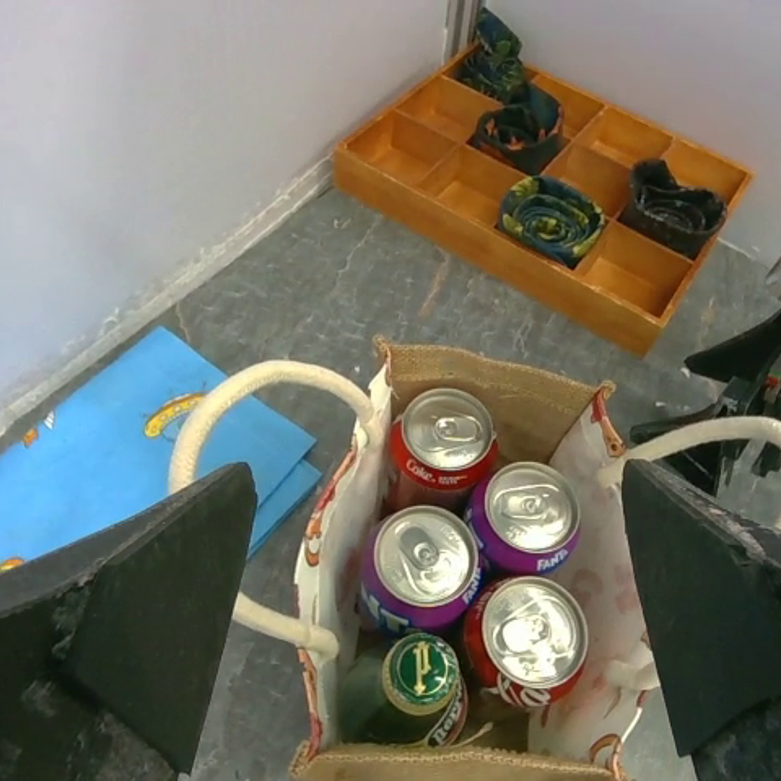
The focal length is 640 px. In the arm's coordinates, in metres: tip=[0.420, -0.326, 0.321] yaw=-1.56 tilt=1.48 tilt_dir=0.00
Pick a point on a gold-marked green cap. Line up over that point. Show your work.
Gold-marked green cap: pixel (422, 667)
Spot straight below the gripper: (393, 690)
Error right in the image ≈ 0.005 m
Error up in the image ≈ -0.022 m, after correcting for the viewing angle (in raw pixels, the point is above the landing spot)
Image right, in the arm's axes = (cos(yaw), sin(yaw)) = (cos(-1.56), sin(-1.56)) = (0.011, -1.000)
Image up, in the arm's axes = (-sin(yaw), cos(yaw)) = (1.000, 0.011)
Move = error right · image right + error up · image up = 0.005 · (0.011, -1.000) + (-0.022) · (1.000, 0.011) = (-0.022, -0.005) m
Target = tip + move = (0.420, -0.326) + (-0.022, -0.005) = (0.398, -0.331) m
Length of the move = √((-0.022)² + (-0.005)²) = 0.023 m
Lined up before moving (within 0.02 m)? 0.023 ≥ 0.02, so no
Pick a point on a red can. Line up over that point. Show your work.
Red can: pixel (443, 438)
Spot straight below the gripper: (393, 690)
Error right in the image ≈ 0.021 m
Error up in the image ≈ 0.116 m
Image right, in the arm's axes = (cos(yaw), sin(yaw)) = (cos(-1.56), sin(-1.56)) = (0.011, -1.000)
Image up, in the arm's axes = (-sin(yaw), cos(yaw)) = (1.000, 0.011)
Move = error right · image right + error up · image up = 0.021 · (0.011, -1.000) + 0.116 · (1.000, 0.011) = (0.116, -0.020) m
Target = tip + move = (0.420, -0.326) + (0.116, -0.020) = (0.536, -0.346) m
Length of the move = √(0.116² + (-0.020)²) = 0.118 m
Lined up before moving (within 0.02 m)? 0.118 ≥ 0.02, so no
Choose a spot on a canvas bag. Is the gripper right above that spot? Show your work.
Canvas bag: pixel (552, 418)
Spot straight below the gripper: (393, 690)
Error right in the image ≈ 0.086 m
Error up in the image ≈ 0.131 m
Image right, in the arm's axes = (cos(yaw), sin(yaw)) = (cos(-1.56), sin(-1.56)) = (0.011, -1.000)
Image up, in the arm's axes = (-sin(yaw), cos(yaw)) = (1.000, 0.011)
Move = error right · image right + error up · image up = 0.086 · (0.011, -1.000) + 0.131 · (1.000, 0.011) = (0.132, -0.085) m
Target = tip + move = (0.420, -0.326) + (0.132, -0.085) = (0.552, -0.411) m
Length of the move = √(0.132² + (-0.085)²) = 0.157 m
Lined up (within 0.02 m)? 0.157 ≥ 0.02, so no
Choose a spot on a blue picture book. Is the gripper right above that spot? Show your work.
Blue picture book: pixel (85, 471)
Spot straight below the gripper: (393, 690)
Error right in the image ≈ -0.220 m
Error up in the image ≈ 0.134 m
Image right, in the arm's axes = (cos(yaw), sin(yaw)) = (cos(-1.56), sin(-1.56)) = (0.011, -1.000)
Image up, in the arm's axes = (-sin(yaw), cos(yaw)) = (1.000, 0.011)
Move = error right · image right + error up · image up = -0.220 · (0.011, -1.000) + 0.134 · (1.000, 0.011) = (0.132, 0.221) m
Target = tip + move = (0.420, -0.326) + (0.132, 0.221) = (0.552, -0.105) m
Length of the move = √(0.132² + 0.221²) = 0.257 m
Lined up (within 0.02 m)? 0.257 ≥ 0.02, so no
